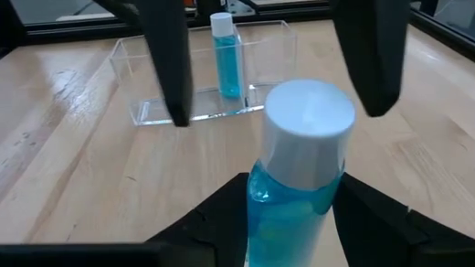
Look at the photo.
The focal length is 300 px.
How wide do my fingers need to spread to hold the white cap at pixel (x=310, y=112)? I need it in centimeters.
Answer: 2.0
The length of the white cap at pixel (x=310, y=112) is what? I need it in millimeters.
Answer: 28
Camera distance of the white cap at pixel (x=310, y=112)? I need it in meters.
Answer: 0.071
